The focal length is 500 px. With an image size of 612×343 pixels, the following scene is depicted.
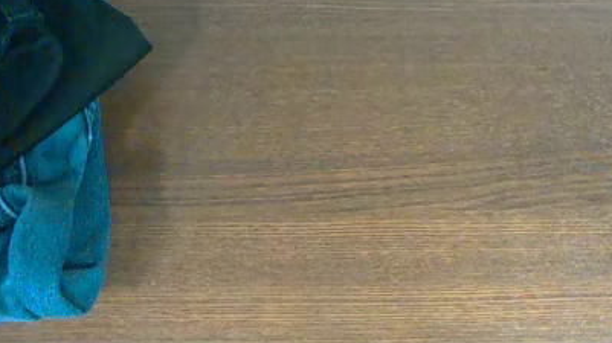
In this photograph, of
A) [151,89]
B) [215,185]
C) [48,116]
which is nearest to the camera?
[48,116]

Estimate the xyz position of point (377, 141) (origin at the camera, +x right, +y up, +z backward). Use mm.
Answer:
(52, 22, -357)

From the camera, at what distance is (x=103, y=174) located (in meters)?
0.354

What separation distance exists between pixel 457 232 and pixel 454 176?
4.1cm

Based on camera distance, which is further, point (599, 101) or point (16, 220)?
point (599, 101)

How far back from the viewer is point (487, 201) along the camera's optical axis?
0.331 m

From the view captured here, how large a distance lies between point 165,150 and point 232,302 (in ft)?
0.399

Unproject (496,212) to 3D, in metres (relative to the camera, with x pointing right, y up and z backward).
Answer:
(0.131, -0.028, -0.328)

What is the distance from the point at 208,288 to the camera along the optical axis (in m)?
0.325

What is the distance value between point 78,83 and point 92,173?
0.059 metres

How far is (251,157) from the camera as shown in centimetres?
35.9

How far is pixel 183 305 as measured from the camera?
1.056 feet

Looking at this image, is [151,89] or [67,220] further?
[151,89]

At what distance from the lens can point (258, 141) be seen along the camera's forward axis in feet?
1.195

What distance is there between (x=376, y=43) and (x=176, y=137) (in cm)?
16.7

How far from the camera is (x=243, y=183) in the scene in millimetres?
352

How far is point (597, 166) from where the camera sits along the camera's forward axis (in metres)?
0.335

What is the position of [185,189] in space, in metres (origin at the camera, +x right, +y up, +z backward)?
(-0.082, -0.013, -0.354)

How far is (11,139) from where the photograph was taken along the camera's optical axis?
1.007ft

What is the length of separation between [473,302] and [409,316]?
43mm

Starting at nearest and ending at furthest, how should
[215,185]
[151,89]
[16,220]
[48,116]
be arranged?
[16,220] → [48,116] → [215,185] → [151,89]

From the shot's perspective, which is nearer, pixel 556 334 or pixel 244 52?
pixel 556 334

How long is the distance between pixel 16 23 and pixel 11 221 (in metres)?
0.109
